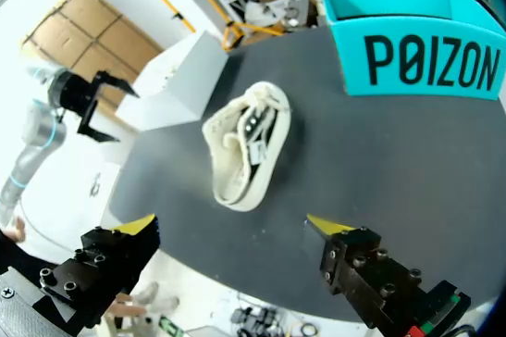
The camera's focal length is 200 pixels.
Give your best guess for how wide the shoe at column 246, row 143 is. Around 13.7 centimeters across.
